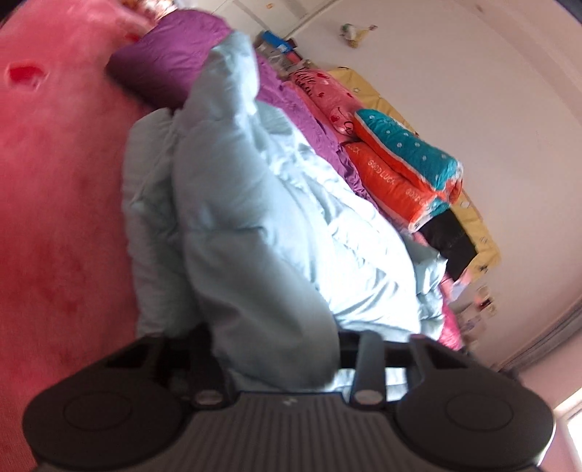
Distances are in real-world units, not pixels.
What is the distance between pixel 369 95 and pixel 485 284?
5.140 feet

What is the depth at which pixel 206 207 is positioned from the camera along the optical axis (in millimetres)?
90

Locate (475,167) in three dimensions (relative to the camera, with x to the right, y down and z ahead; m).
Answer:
(1.257, -0.592, 1.441)

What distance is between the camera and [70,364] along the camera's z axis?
77 mm

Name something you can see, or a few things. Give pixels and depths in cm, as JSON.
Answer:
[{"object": "yellow sheet", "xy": [477, 232], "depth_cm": 141.9}, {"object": "purple coat", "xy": [175, 58], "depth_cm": 20.4}]

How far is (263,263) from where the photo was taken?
3.42 inches

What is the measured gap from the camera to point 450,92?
1.430 metres

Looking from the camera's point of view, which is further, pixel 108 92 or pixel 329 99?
pixel 329 99

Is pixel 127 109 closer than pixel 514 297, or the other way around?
pixel 127 109

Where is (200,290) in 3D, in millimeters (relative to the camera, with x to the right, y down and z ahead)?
(-30, 12, 88)

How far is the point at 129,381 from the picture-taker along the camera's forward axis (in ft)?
0.195

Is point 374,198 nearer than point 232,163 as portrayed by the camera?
No

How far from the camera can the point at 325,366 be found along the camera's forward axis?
0.085 metres

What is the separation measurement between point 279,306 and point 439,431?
0.060m

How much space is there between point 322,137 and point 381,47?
2004mm

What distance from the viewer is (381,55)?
5.325 ft

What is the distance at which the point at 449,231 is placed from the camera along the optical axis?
1.295m

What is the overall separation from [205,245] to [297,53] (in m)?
2.488
